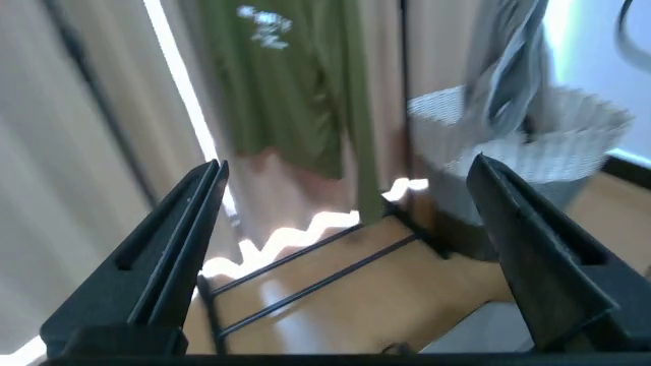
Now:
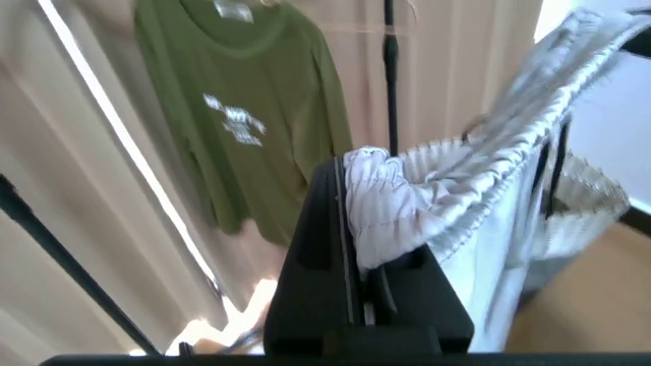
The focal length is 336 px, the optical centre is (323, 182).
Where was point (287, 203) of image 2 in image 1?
[307, 109]
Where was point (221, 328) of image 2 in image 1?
[239, 263]
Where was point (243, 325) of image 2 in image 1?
[259, 263]
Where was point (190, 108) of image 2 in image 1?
[226, 20]
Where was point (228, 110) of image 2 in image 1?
[259, 15]
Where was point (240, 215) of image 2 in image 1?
[265, 138]
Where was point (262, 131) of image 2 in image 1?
[288, 27]
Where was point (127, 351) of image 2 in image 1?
hidden
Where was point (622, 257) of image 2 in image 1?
[634, 210]
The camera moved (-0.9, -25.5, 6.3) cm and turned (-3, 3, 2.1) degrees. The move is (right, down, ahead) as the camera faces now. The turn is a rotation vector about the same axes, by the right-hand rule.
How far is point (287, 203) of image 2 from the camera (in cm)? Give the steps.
Same point in image 1: (307, 109)
Lens distortion: small
Corrected for the turn = (307, 109) rotated by (3, -3, -2.1) degrees = (286, 91)
Shift in y = 91 - 203 = -112 px
Pixels from centre = 91 - 182 = -91 px
Depth = (focal length * move down - pixels from centre * move ahead) / shift = (336 * (-25.5) - (-91) * 6.3) / (-112) = (-8568 - (-573.3)) / (-112) = -7994.7 / (-112) = 71.4 cm
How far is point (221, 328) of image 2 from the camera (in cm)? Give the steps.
Same point in image 1: (239, 263)
Lens distortion: small
Corrected for the turn = (239, 263) rotated by (3, -3, -2.1) degrees = (224, 249)
Shift in y = 249 - 328 = -79 px
Pixels from centre = 249 - 182 = 67 px
Depth = (focal length * move down - pixels from centre * move ahead) / shift = (336 * (-25.5) - 67 * 6.3) / (-79) = (-8568 - 422.1) / (-79) = -8990.1 / (-79) = 113.8 cm
